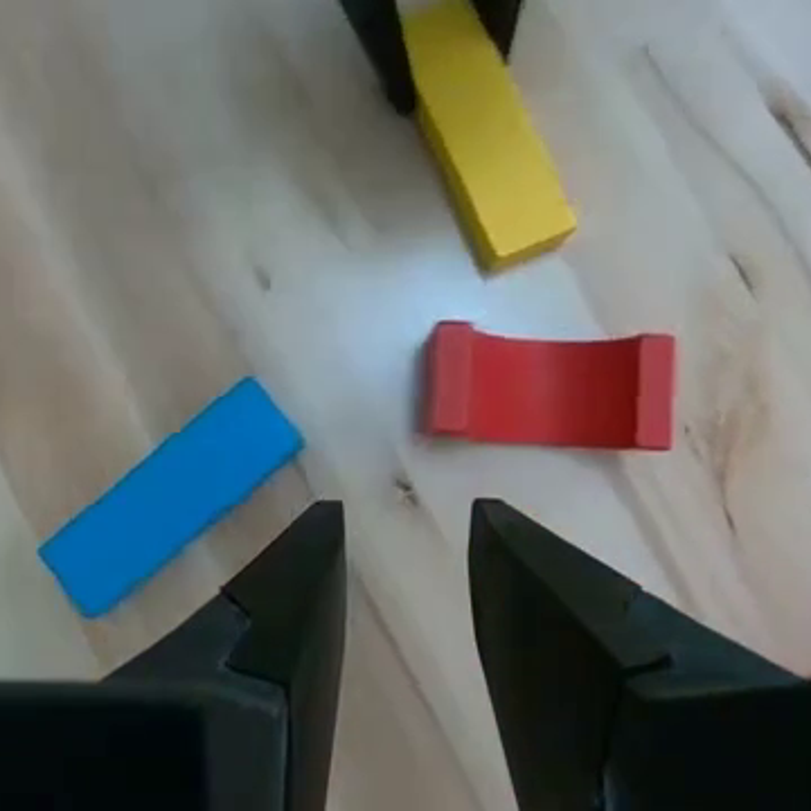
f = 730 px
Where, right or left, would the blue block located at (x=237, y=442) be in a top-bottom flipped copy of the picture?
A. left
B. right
A.
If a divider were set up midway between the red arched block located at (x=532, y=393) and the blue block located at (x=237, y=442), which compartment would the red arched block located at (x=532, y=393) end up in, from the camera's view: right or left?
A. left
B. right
B.
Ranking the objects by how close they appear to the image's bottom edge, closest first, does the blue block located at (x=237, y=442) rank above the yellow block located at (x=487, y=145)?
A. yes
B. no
A.
